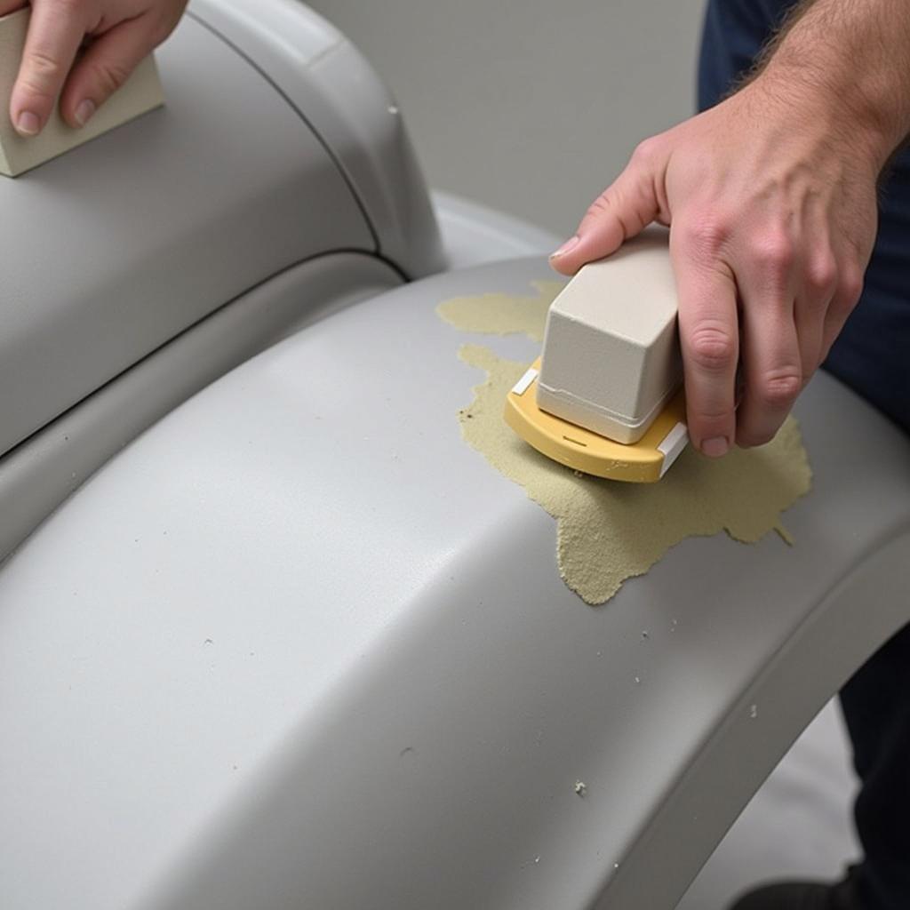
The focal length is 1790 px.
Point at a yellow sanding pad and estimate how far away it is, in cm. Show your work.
Pixel: (593, 444)
Edges: (505, 415), (676, 457)
Span in the image = √((676 − 505)² + (457 − 415)²) = 176 px
True span ≈ 7.5 cm
Depth = focal length × true span / span in the image = 1790 × 7.5 / 176 = 76.3 cm
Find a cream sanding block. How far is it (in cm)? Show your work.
Pixel: (609, 370)
Edges: (586, 473), (645, 231)
Span in the image = √((645 − 586)² + (473 − 231)²) = 249 px
True span ≈ 10.5 cm
Depth = focal length × true span / span in the image = 1790 × 10.5 / 249 = 75.5 cm
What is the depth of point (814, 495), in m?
0.844
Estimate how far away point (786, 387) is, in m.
0.740
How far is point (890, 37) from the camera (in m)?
0.781
